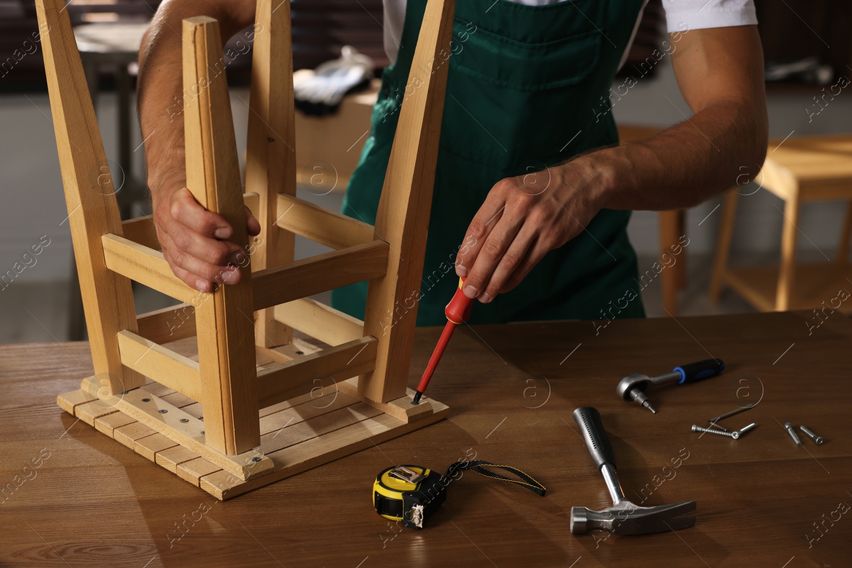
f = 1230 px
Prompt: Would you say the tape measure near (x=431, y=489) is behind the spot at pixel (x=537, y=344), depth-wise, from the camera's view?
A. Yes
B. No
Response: B.

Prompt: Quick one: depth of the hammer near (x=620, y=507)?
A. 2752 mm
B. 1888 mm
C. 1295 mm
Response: C.

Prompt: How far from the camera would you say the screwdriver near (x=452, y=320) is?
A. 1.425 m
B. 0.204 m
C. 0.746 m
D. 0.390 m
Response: A.

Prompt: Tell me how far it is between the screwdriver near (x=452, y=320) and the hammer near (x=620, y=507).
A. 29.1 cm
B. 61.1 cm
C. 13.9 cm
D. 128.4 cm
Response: A.

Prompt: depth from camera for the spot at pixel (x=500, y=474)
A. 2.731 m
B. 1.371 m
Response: B.

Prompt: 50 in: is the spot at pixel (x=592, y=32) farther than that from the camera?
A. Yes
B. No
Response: A.

